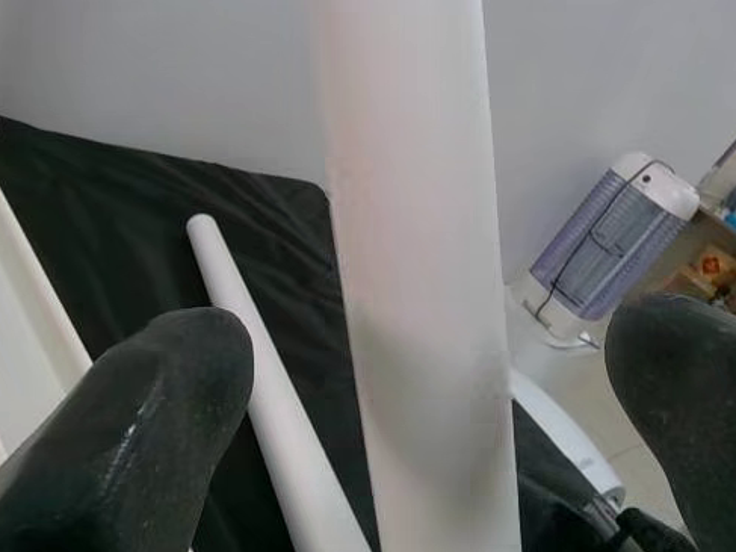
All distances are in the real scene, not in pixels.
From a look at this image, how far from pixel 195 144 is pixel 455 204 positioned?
0.600 meters

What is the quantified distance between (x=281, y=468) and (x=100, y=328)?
0.143m

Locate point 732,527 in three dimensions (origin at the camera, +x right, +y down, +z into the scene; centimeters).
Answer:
(4.2, 2.9, 7.0)

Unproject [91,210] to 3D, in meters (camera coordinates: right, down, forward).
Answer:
(-0.215, -0.051, 0.480)

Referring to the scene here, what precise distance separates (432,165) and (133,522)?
71 millimetres

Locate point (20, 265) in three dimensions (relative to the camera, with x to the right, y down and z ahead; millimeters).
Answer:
(-201, -6, 357)

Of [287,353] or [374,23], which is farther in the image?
[287,353]

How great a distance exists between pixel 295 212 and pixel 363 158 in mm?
569

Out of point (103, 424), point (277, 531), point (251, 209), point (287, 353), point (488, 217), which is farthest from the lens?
point (251, 209)

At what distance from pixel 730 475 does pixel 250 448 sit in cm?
31.6

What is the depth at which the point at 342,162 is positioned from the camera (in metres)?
0.109

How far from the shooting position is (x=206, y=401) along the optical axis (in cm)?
7.9

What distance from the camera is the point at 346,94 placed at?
10.7 centimetres

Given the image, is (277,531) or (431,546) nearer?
(431,546)

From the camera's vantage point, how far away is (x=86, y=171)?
20.73 inches

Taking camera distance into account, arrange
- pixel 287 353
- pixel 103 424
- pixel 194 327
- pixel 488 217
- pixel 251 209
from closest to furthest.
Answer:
pixel 103 424 < pixel 194 327 < pixel 488 217 < pixel 287 353 < pixel 251 209

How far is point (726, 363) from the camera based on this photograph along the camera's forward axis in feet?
0.246

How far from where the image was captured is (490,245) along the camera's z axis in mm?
110

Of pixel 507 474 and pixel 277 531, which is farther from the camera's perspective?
pixel 277 531

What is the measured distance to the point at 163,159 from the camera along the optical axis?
0.621m

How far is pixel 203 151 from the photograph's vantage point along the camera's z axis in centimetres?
67.0

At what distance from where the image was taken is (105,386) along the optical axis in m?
0.071

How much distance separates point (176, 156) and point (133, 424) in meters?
0.621
